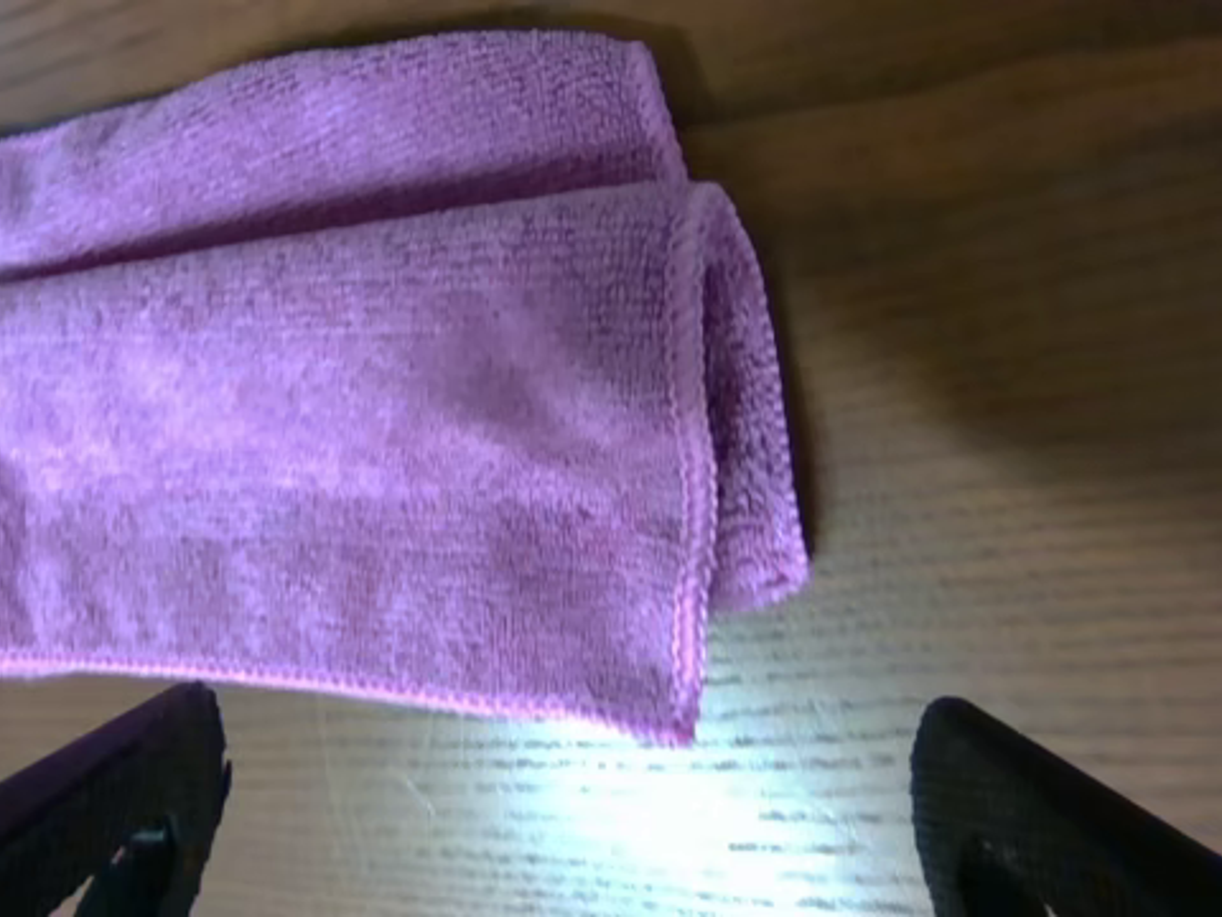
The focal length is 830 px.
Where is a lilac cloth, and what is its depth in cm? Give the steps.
Location: (357, 454)
Edge pixels: (281, 59), (281, 686)
Size in pixels = 686 - 59 = 627 px
True size ≈ 11.6 cm
Depth = focal length · true size / size in pixels = 830 · 11.6 / 627 = 15.4 cm
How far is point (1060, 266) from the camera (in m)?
0.123
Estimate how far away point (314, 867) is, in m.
0.190
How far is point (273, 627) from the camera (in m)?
0.159
